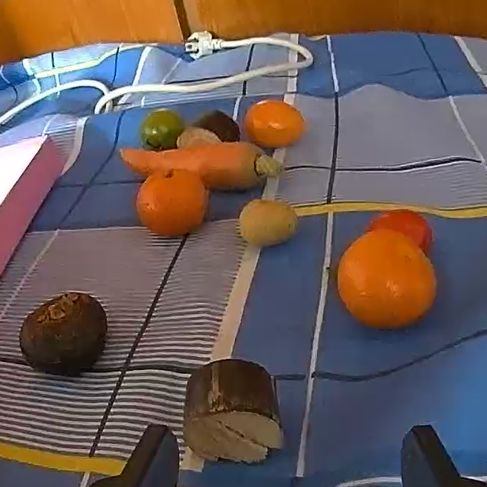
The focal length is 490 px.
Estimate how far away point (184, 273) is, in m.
0.241
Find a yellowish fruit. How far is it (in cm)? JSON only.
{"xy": [268, 221], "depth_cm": 23.8}
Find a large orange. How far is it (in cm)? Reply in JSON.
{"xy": [386, 276], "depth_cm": 18.4}
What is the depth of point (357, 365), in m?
0.186
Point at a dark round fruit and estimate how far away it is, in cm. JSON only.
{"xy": [62, 333], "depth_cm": 19.3}
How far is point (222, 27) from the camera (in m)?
0.486
